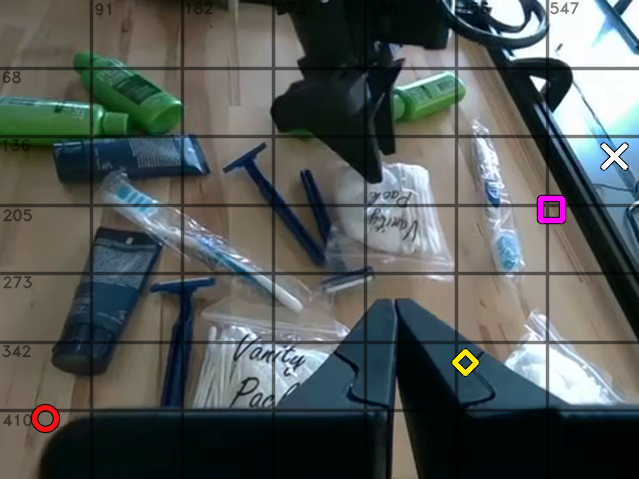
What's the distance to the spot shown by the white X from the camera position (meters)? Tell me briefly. Roughly 1.820 m.
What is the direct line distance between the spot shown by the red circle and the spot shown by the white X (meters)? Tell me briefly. I get 2.214 m.
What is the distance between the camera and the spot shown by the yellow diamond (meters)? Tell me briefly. Looks like 0.068 m.
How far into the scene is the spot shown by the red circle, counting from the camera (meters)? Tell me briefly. Estimated at 0.250 m.
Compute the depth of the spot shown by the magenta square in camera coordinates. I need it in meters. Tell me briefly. It's roughly 0.393 m from the lens.
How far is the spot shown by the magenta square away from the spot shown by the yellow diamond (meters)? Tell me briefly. Somewhere around 0.384 m.
